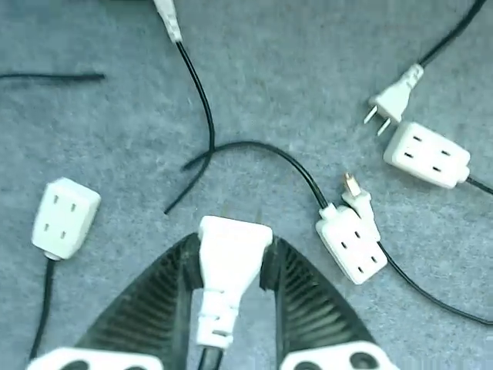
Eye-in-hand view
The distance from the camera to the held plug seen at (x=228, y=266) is 11.4 cm.
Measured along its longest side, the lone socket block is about 5.8 cm.
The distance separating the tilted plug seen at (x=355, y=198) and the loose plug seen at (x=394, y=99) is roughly 7.1 cm.
